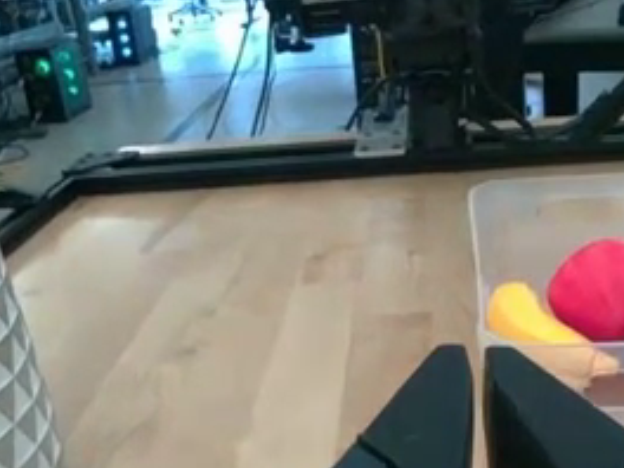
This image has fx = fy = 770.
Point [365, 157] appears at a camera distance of 30 in.
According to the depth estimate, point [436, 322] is 19 in from the camera.
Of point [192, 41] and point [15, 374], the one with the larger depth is point [192, 41].
